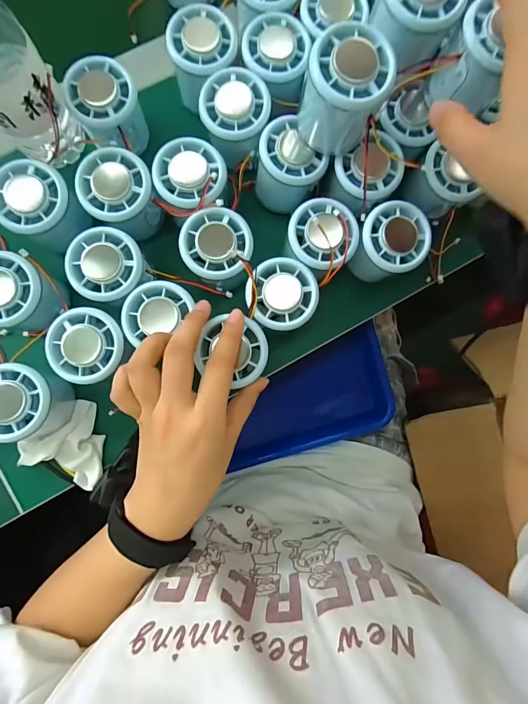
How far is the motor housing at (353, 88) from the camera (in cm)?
25.8
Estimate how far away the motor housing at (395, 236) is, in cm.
31.0
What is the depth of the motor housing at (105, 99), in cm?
30.1
